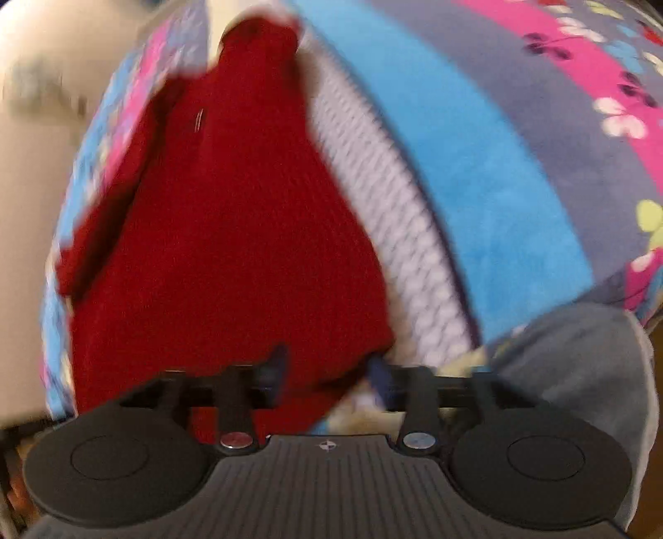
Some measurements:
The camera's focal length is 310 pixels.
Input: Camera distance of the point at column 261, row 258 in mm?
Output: 232 mm
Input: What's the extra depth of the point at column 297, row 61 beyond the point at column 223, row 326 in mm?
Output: 130 mm
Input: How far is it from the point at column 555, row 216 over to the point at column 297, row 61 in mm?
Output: 379 mm
